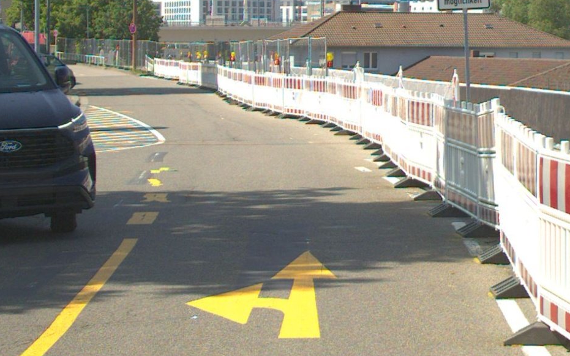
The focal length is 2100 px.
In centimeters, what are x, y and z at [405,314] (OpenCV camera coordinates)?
(73, 83, 1280)

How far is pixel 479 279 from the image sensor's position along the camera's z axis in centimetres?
1458

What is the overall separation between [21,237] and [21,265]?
225 cm

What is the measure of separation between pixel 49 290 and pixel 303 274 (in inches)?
72.6

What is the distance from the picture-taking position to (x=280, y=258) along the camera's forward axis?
16332 mm

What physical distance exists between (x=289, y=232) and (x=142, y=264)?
2.54 metres

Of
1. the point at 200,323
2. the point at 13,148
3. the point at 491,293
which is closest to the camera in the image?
the point at 200,323

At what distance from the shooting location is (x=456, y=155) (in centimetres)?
2139

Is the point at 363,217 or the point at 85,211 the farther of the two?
the point at 363,217

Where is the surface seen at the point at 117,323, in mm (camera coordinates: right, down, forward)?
(-1002, 866, 12627)

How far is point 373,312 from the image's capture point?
42.1 ft

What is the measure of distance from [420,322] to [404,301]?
93 centimetres

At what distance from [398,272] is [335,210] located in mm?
5688

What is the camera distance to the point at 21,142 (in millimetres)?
17922

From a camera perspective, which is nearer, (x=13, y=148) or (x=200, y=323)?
(x=200, y=323)

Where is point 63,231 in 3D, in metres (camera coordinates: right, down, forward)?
(-1.99, 0.48, 19.04)

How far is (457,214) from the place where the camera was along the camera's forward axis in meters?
19.6

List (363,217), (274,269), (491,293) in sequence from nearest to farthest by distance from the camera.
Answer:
(491,293), (274,269), (363,217)

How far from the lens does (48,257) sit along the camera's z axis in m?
16.9

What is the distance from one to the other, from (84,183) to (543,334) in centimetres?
791

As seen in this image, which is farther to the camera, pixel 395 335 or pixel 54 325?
pixel 54 325

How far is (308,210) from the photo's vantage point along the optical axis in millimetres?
20898

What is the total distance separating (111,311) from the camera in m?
13.2
